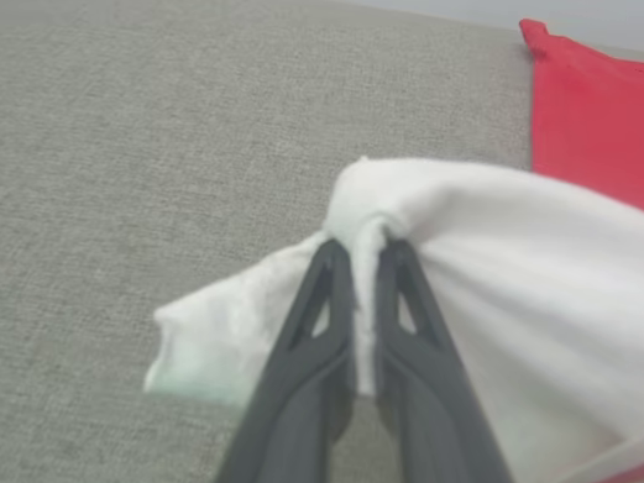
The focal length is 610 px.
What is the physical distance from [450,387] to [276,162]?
0.590 ft

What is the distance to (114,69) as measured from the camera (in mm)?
289

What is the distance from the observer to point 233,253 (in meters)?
0.20

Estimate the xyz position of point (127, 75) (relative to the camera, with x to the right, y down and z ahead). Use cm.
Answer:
(-9.0, -7.7, 28.6)

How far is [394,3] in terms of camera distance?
543 mm

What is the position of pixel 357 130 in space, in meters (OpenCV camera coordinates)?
(0.015, -0.048, 0.261)

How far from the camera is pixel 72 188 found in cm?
22.6

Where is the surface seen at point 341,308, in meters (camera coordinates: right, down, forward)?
(0.003, 0.009, 0.085)

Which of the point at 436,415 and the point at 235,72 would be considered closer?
the point at 436,415

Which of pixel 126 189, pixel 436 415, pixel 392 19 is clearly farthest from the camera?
pixel 392 19

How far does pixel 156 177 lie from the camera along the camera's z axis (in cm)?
23.1

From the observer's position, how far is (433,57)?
329mm

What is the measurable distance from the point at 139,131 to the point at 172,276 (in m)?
0.08

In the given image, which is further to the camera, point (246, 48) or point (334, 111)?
point (246, 48)

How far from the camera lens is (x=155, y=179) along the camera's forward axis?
23.0 centimetres

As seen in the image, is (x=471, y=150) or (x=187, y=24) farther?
(x=187, y=24)

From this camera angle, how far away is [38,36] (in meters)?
0.31

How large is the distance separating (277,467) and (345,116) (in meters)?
0.22

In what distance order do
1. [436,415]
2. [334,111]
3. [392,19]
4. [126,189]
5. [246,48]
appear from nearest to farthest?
[436,415], [126,189], [334,111], [246,48], [392,19]

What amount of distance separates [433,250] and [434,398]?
3.4cm

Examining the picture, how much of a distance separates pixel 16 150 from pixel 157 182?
59 millimetres

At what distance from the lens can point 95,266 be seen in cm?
20.0

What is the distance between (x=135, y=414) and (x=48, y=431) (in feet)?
0.07
